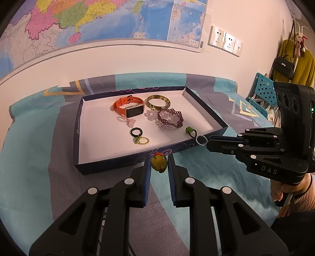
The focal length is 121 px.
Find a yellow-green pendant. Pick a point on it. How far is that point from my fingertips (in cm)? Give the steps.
Where the fingertips would meet: at (158, 158), depth ≈ 13.1 cm
Yellow-green pendant: at (158, 163), depth ≈ 11.9 cm
Ahead = object depth - fingertip depth = 11.9 - 13.1 = -1.2 cm
Right of the fingertips ≈ 0.0 cm
Down from the fingertips ≈ 0.1 cm
Straight-line distance = sqrt(ahead^2 + right^2 + down^2) = sqrt((-1.2)^2 + 0.0^2 + 0.1^2) = 1.2 cm
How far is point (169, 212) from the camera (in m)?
0.134
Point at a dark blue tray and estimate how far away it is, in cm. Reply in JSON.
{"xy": [117, 165], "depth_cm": 16.6}
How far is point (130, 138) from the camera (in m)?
0.217
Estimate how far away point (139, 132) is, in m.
0.230
